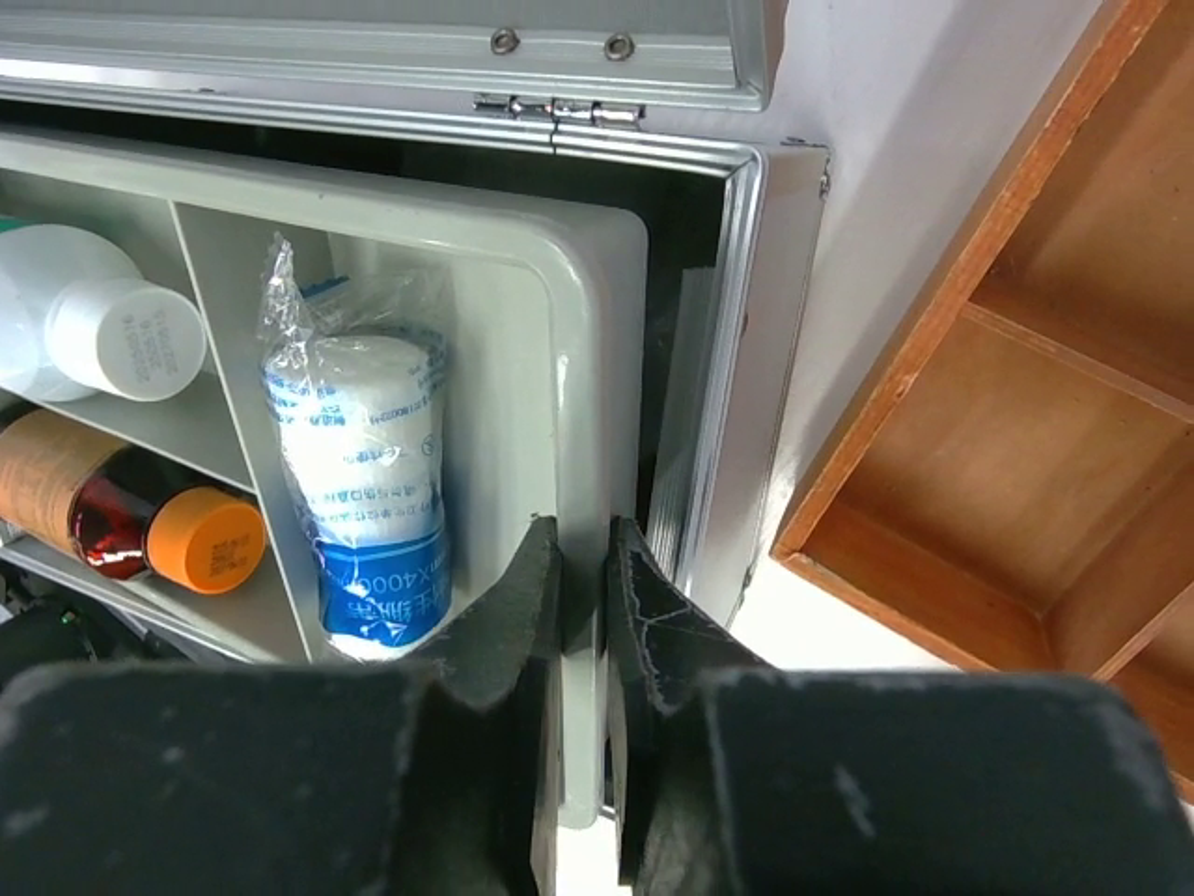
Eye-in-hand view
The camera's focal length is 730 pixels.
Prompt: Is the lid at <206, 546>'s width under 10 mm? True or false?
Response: False.

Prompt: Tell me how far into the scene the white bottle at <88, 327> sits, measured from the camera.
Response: The white bottle at <88, 327> sits about 170 mm away.

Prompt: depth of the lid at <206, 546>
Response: Around 208 mm.

